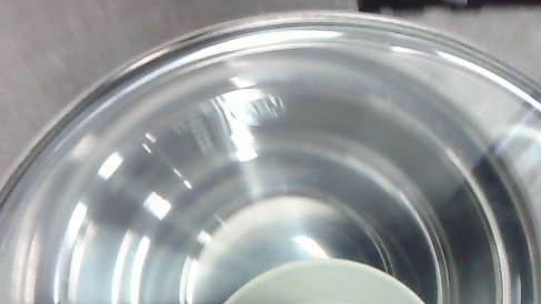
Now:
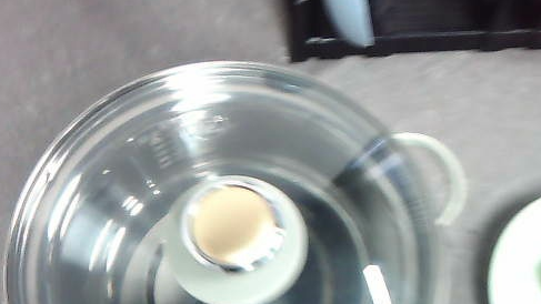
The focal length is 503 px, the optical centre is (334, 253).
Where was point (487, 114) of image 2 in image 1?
out of view
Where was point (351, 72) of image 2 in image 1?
[433, 29]
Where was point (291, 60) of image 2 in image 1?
[362, 11]
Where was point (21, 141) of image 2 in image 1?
[44, 99]
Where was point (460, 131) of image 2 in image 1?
out of view
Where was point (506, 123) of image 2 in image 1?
out of view
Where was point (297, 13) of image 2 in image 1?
out of view
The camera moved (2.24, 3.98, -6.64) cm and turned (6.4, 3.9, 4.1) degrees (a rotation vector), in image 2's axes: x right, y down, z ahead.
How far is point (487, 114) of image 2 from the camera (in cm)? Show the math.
In image 1: out of view, so can't triangulate
Depth ≈ 49.9 cm
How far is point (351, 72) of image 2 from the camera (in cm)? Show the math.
In image 1: (433, 29)
Lens distortion: small
With the camera's turn undone = (433, 29) rotated by (-6.4, -3.9, -4.1) degrees = (381, 90)
Shift in x = 381 - 351 = 30 px
Pixels from centre = 381 - 334 = 47 px
Depth = (focal length · move right - pixels from centre · move ahead) / shift = (503 · 2.24 - 47 · (-6.64)) / 30 = (1126.72 - (-312.08)) / 30 = 1438.8 / 30 = 48.0 cm
